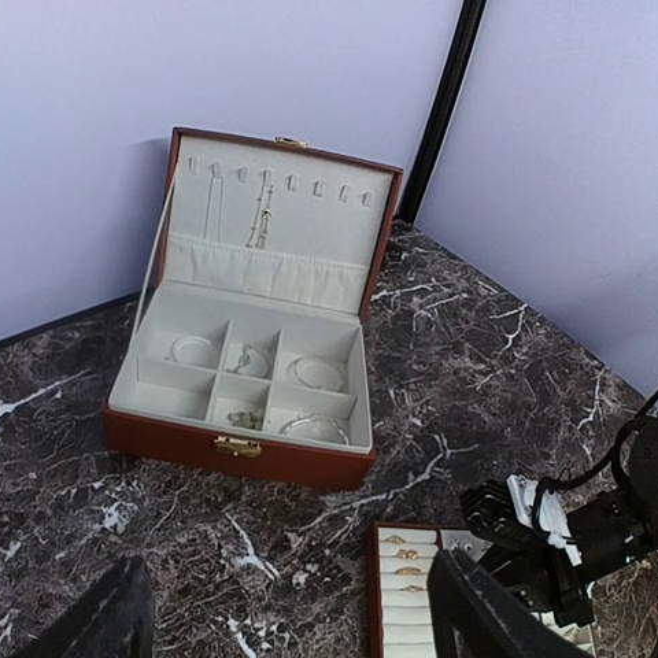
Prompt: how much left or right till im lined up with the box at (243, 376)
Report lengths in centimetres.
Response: 4.2 centimeters left.

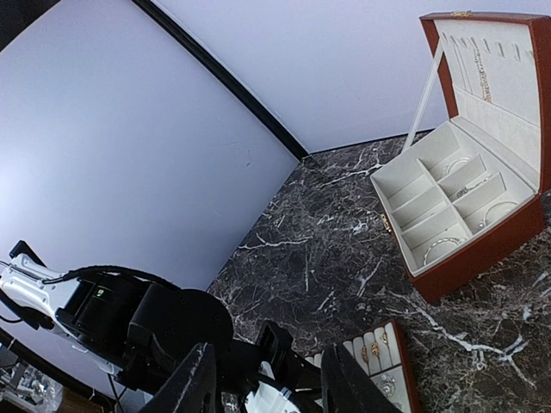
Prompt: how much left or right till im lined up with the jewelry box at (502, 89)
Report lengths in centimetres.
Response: 25.9 centimeters right.

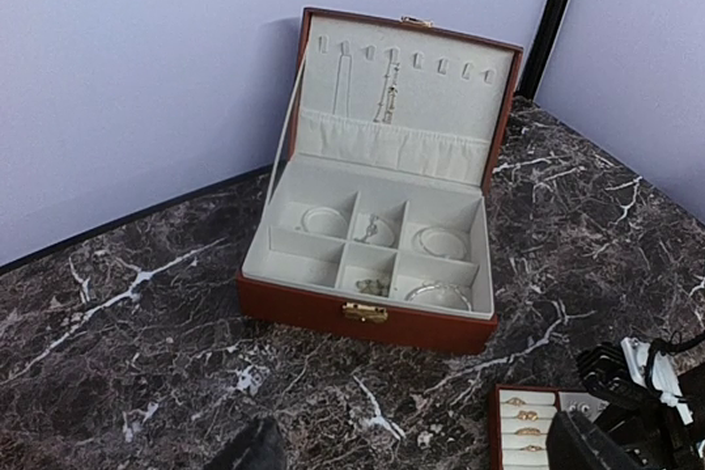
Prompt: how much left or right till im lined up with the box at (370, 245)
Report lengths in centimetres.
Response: 4.1 centimeters left.

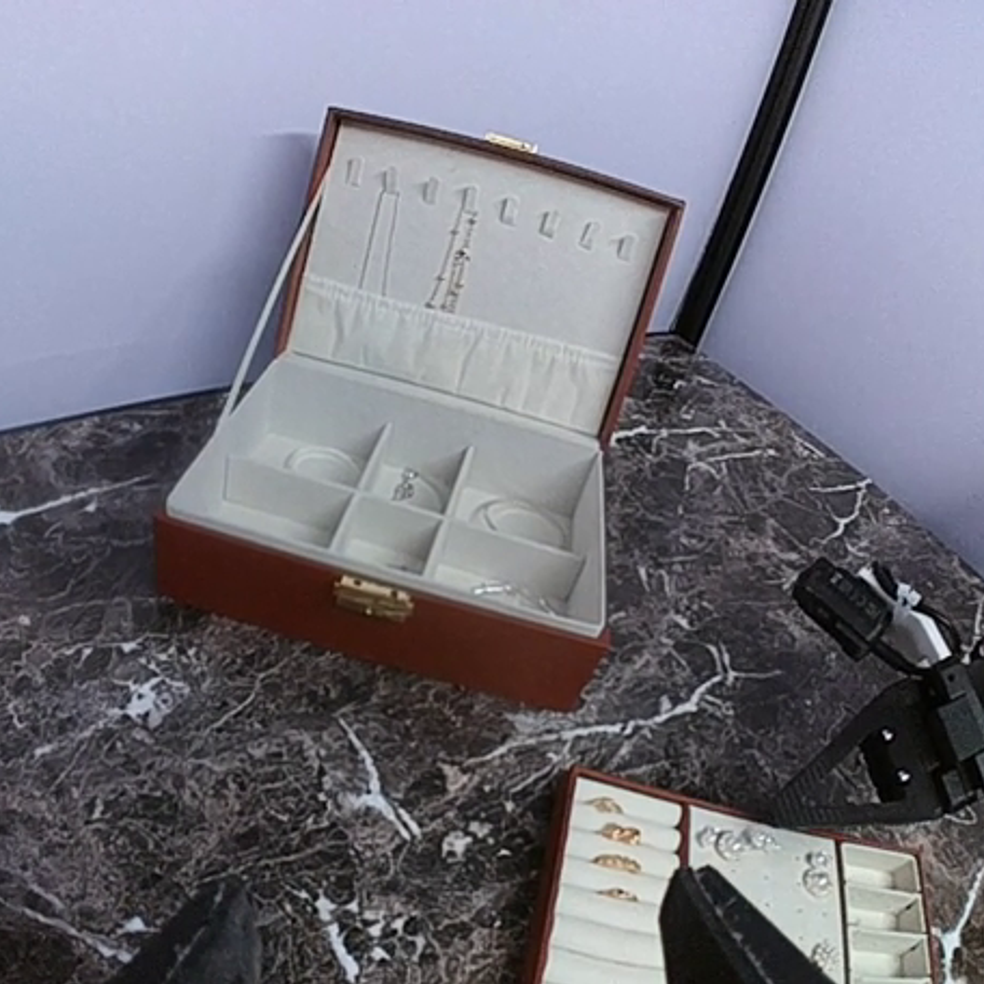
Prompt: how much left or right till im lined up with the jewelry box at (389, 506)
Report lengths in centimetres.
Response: 3.7 centimeters left.

